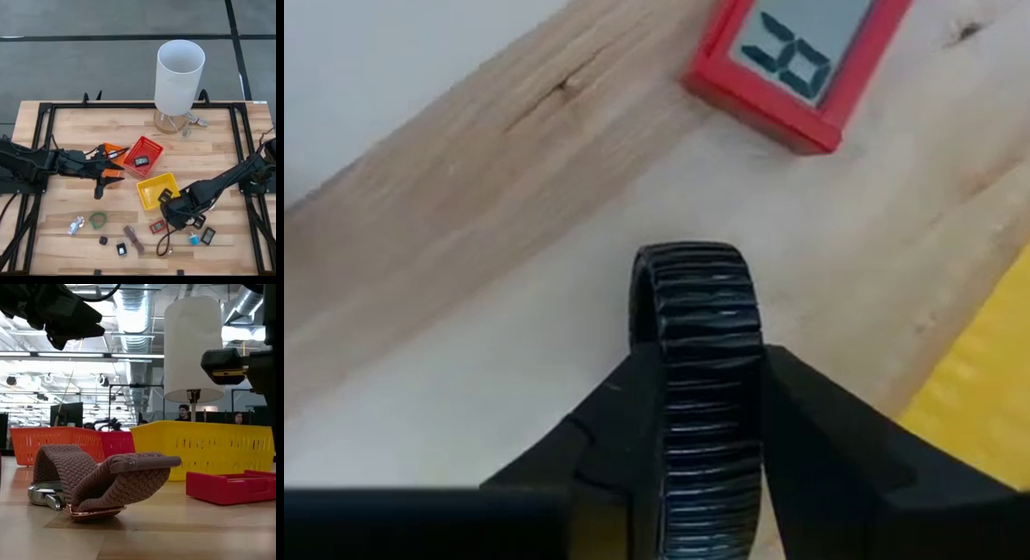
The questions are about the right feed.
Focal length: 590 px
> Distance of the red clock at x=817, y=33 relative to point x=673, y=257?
approximately 5.5 cm
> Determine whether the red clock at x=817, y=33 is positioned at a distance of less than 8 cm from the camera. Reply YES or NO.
NO
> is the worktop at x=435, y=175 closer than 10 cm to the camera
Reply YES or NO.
NO
